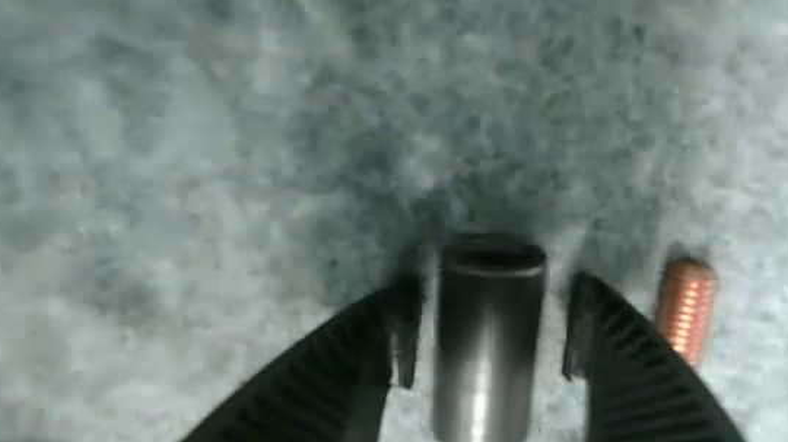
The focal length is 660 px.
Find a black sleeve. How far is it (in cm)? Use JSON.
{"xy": [489, 366], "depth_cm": 12.8}
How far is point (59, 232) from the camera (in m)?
0.133
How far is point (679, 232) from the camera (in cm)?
14.1
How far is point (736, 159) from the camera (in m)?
0.137
